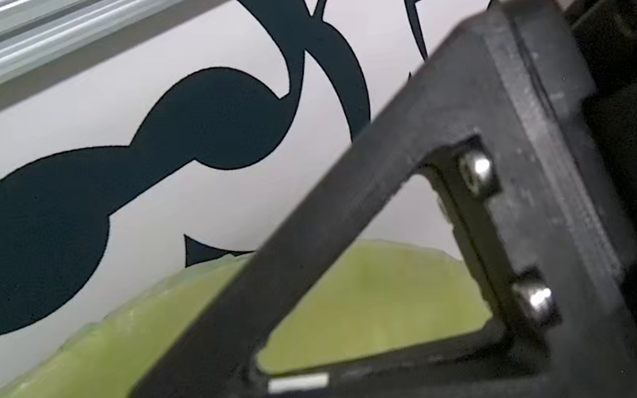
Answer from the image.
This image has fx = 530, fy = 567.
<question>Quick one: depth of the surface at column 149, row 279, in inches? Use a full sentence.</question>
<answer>The z-distance from the camera to the surface at column 149, row 279 is 16.4 inches.</answer>
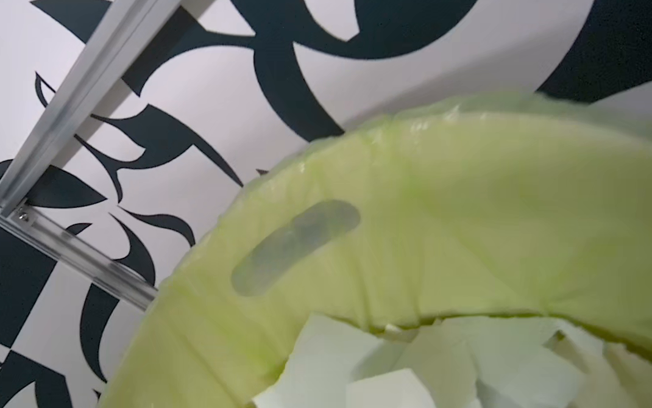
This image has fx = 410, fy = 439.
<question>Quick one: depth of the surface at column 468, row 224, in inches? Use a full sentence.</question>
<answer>The z-distance from the camera to the surface at column 468, row 224 is 8.3 inches.</answer>
